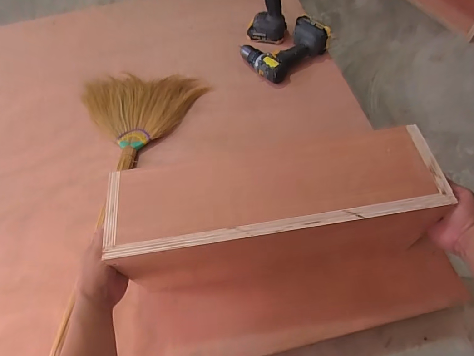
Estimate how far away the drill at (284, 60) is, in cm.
93.1
